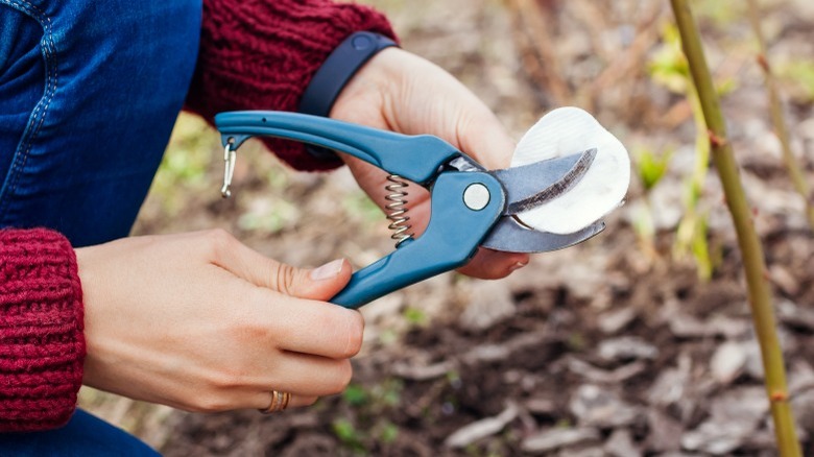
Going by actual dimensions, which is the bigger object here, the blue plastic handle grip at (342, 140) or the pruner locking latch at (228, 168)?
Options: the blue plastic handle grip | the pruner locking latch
the blue plastic handle grip
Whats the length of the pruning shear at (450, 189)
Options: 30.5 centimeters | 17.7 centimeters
17.7 centimeters
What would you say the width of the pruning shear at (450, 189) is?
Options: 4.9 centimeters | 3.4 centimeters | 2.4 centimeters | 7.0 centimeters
7.0 centimeters
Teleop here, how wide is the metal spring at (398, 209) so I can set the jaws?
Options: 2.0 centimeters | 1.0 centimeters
1.0 centimeters
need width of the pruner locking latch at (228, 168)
0.5 centimeters
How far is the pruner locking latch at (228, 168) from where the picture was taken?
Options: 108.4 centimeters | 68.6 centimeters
68.6 centimeters
